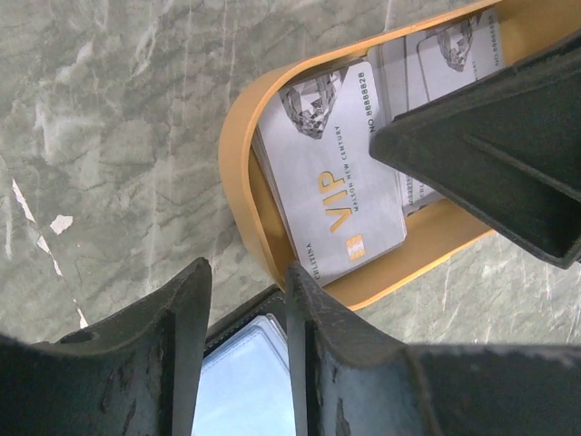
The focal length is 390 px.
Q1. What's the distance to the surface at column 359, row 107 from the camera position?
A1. 16.3 centimetres

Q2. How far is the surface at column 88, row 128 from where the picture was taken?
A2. 14.5 centimetres

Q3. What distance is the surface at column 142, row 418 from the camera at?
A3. 6.3 centimetres

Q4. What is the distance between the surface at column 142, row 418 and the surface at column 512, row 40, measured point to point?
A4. 23.4 centimetres

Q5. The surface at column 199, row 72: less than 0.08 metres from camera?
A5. no

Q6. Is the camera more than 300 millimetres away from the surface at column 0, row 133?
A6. no

